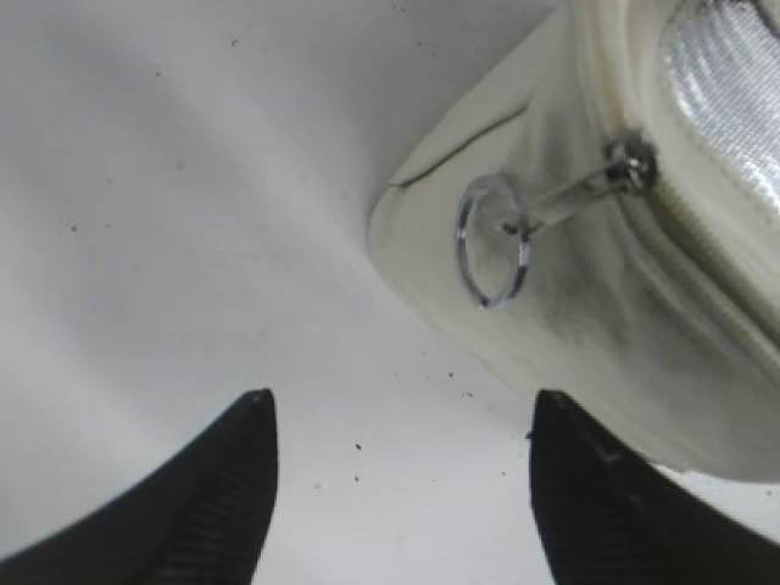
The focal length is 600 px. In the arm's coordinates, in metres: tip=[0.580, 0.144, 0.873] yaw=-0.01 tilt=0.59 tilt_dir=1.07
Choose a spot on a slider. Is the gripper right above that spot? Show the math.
Slider: pixel (630, 166)
Going straight down, the gripper lands at: (315, 408)
Error right in the picture: about 0.030 m
Error up in the picture: about 0.052 m
Picture right, in the arm's axes = (cos(yaw), sin(yaw)) = (cos(-0.01), sin(-0.01)) = (1.000, -0.010)
Picture up, in the arm's axes = (-sin(yaw), cos(yaw)) = (0.010, 1.000)
Move = error right * picture right + error up * picture up = 0.030 * (1.000, -0.010) + 0.052 * (0.010, 1.000) = (0.031, 0.052) m
Target = tip + move = (0.580, 0.144) + (0.031, 0.052) = (0.611, 0.196) m
Length of the move = sqrt(0.031^2 + 0.052^2) = 0.061 m
Lined up (within 0.02 m)? 0.061 >= 0.02, so no
